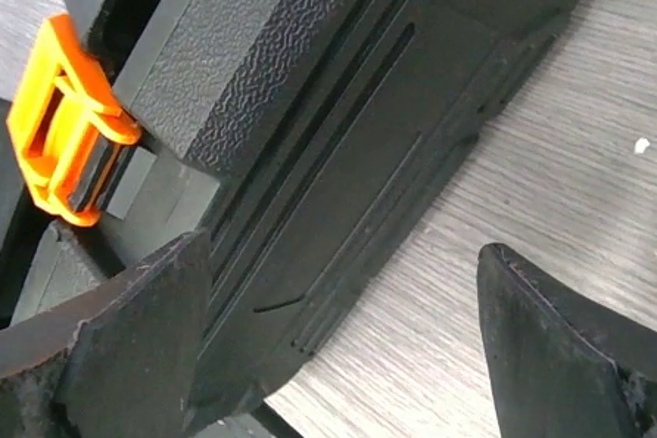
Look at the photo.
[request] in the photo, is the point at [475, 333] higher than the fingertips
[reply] No.
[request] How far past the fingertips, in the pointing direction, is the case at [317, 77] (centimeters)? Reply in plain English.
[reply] The along-axis distance from the fingertips to the case at [317, 77] works out to 3.0 cm.
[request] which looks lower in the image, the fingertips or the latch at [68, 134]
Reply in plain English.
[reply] In the image, the fingertips appear lower than the latch at [68, 134].
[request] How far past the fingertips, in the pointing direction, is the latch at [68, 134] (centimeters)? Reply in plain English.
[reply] The along-axis distance from the fingertips to the latch at [68, 134] works out to 3.1 cm.
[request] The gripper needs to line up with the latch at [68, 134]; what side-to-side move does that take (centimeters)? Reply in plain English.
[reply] The sideways correction needed to align the end effector with the latch at [68, 134] is 7.0 cm to the left.
